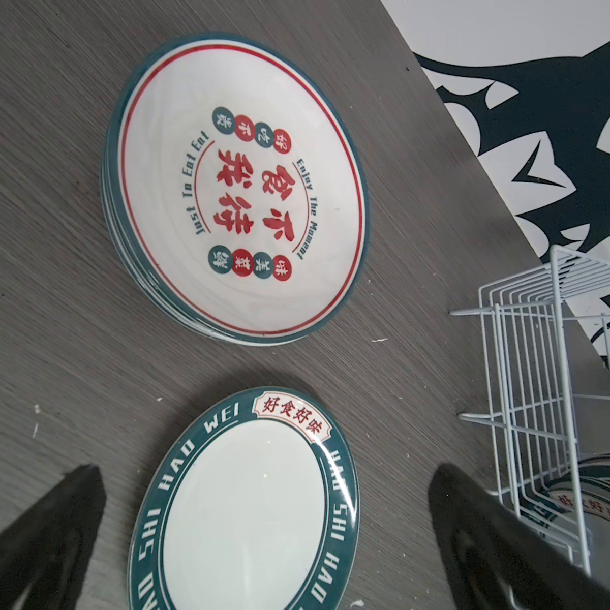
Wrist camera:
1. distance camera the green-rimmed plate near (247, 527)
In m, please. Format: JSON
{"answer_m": 0.249}
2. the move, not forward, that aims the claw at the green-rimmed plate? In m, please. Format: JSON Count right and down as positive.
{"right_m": -0.008, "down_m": 0.167}
